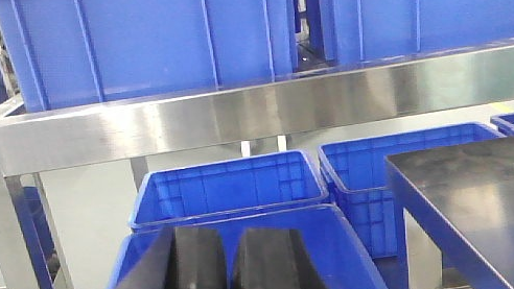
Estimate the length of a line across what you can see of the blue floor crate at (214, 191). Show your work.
Real size ≈ 43.7 cm
Edge pixels: (135, 204), (317, 175)
Size in pixels = sqrt((317 - 135)^2 + (204 - 175)^2) = 184 px
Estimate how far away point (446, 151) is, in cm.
55.7
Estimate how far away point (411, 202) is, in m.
0.503
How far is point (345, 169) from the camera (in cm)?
134.2
